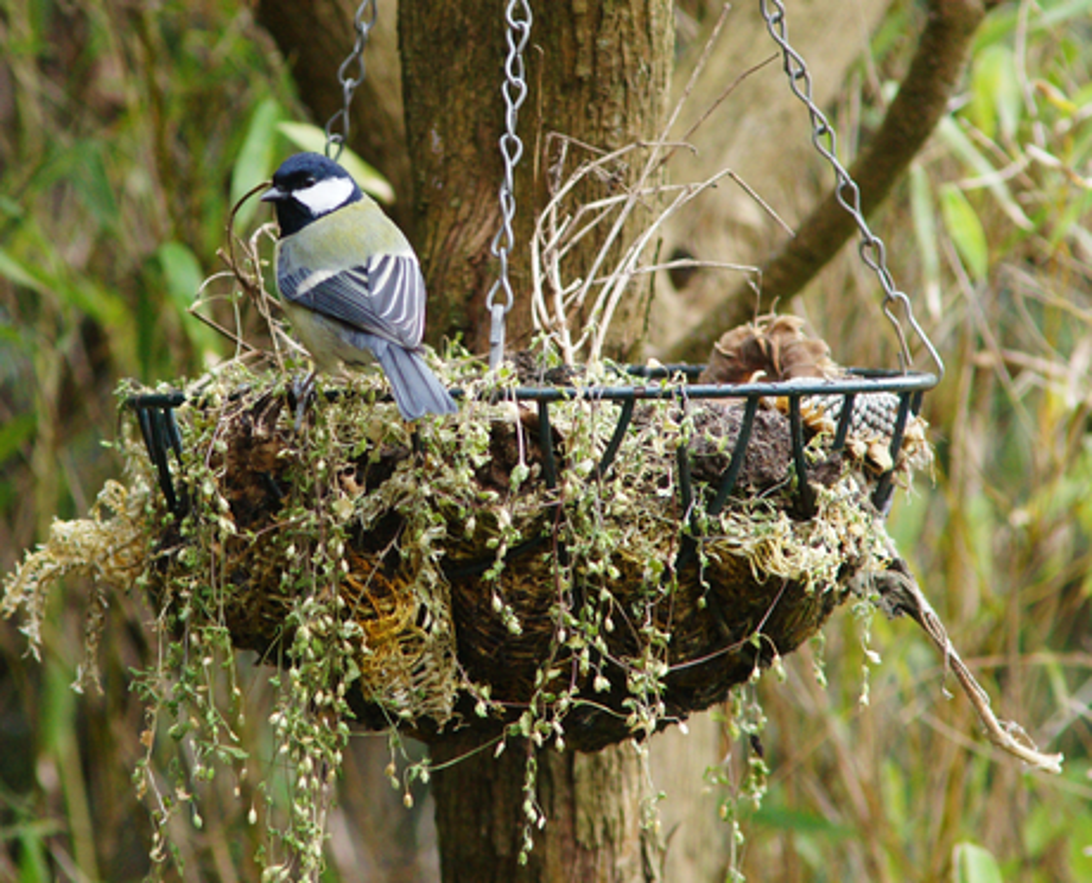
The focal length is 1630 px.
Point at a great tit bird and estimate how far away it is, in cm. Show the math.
Position in the image: (352, 281)
Endpoints: (288, 160), (421, 414)
Span in pixels = √((421 − 288)² + (414 − 160)²) = 287 px
Physical span ≈ 13.5 cm
Depth = focal length × physical span / span in pixels = 1630 × 13.5 / 287 = 76.7 cm
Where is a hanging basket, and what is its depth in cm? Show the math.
Position in the image: (535, 537)
Endpoints: (157, 544), (877, 530)
Span in pixels = √((877 − 157)² + (544 − 530)²) = 720 px
Physical span ≈ 28.5 cm
Depth = focal length × physical span / span in pixels = 1630 × 28.5 / 720 = 64.5 cm
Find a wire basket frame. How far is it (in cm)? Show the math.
Position in the image: (625, 402)
Endpoints: (148, 445), (917, 409)
Span in pixels = √((917 − 148)² + (445 − 409)²) = 770 px
Physical span ≈ 31.4 cm
Depth = focal length × physical span / span in pixels = 1630 × 31.4 / 770 = 66.5 cm
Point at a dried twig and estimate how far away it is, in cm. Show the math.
Position in the image: (929, 620)
Endpoints: (884, 573), (1052, 772)
Span in pixels = √((1052 − 884)² + (772 − 573)²) = 260 px
Physical span ≈ 11.4 cm
Depth = focal length × physical span / span in pixels = 1630 × 11.4 / 260 = 71.5 cm
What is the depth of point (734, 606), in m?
0.663
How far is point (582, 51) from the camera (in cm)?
84.8
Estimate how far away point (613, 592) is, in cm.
65.2
